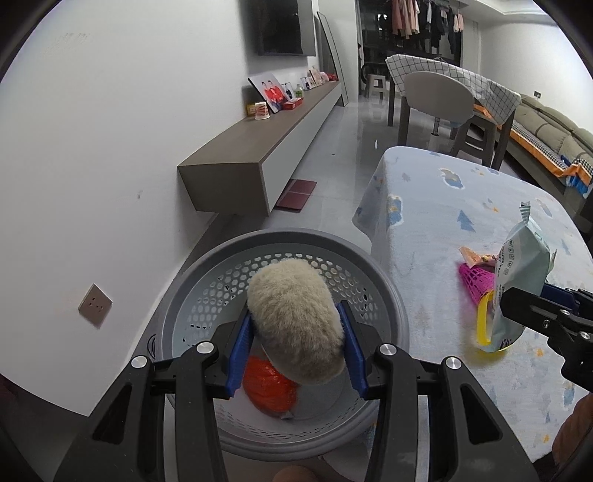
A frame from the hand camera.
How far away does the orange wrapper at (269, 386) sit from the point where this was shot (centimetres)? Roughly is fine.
about 32 cm
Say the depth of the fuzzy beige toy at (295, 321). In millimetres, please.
about 90 mm
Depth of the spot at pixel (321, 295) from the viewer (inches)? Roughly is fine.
about 4 in
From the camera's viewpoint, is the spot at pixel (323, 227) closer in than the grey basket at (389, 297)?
nope
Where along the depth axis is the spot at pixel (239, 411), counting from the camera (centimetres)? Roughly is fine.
about 25 cm
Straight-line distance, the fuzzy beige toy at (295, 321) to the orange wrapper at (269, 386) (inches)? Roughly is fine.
about 12 in
